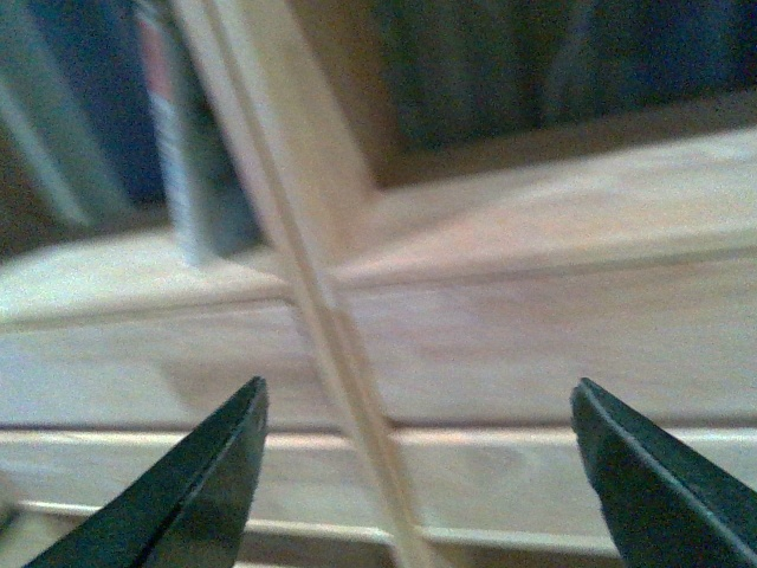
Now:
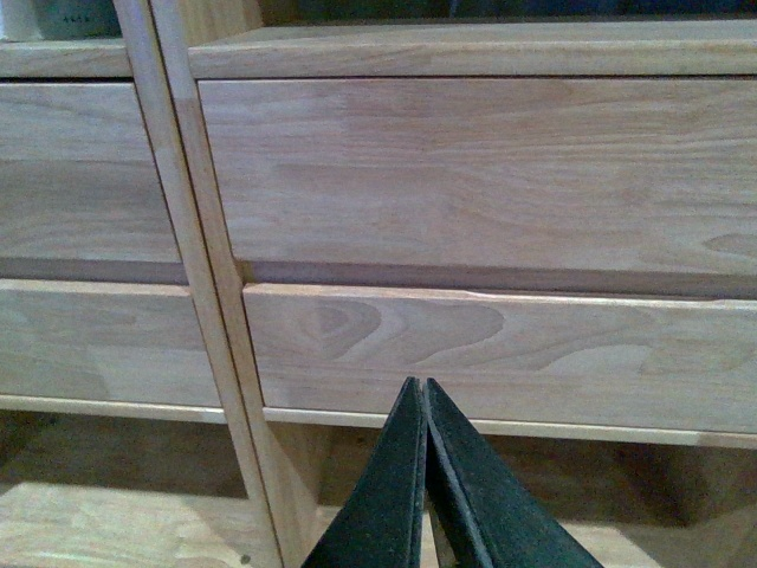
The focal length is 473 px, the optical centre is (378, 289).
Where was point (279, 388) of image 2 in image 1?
[434, 514]
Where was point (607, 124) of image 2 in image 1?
[739, 291]
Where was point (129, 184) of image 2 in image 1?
[294, 370]
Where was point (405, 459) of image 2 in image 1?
on the gripper
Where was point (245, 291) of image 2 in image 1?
[396, 442]
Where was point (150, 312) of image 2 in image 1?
[317, 459]
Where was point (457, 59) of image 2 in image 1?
[571, 258]
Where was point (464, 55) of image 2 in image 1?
[578, 254]
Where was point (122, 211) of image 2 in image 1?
[289, 388]
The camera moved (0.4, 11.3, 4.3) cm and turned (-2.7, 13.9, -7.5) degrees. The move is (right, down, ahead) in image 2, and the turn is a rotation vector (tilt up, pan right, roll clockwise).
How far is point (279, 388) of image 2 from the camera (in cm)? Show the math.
Match in image 1: (434, 514)
Lens distortion: small
Without the rotation = (434, 514) rotated by (2.7, -13.9, 7.5) degrees = (291, 487)
Parallax in y = 487 − 388 = 99 px
Pixels from centre = 487 − 289 = 198 px
Depth = (focal length × move down − pixels from centre × move ahead) / parallax = (473 × 11.3 − 198 × 4.3) / 99 = (5344.9 − 851.4) / 99 = 4493.5 / 99 = 45.4 cm
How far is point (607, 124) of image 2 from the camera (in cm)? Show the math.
Match in image 1: (739, 291)
Lens distortion: small
Without the rotation = (739, 291) rotated by (2.7, -13.9, 7.5) degrees = (582, 304)
Parallax in y = 304 − 124 = 180 px
Pixels from centre = 304 − 289 = 15 px
Depth = (focal length × move down − pixels from centre × move ahead) / parallax = (473 × 11.3 − 15 × 4.3) / 180 = (5344.9 − 64.5) / 180 = 5280.4 / 180 = 29.3 cm
